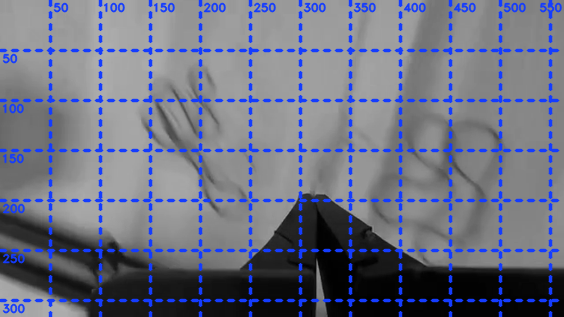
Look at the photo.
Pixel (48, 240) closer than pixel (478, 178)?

nope

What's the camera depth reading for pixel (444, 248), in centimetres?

approx. 25.4 cm

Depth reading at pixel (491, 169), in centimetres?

approx. 23.8 cm

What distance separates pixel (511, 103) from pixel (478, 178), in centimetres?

approx. 6.5 cm

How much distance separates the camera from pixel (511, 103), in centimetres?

approx. 22.9 cm

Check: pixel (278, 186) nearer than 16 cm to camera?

nope

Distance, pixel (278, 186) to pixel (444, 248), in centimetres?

approx. 16.1 cm

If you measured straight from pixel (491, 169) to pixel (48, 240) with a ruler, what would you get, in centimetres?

approx. 48.6 cm

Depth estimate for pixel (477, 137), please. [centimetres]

approx. 23.8 cm

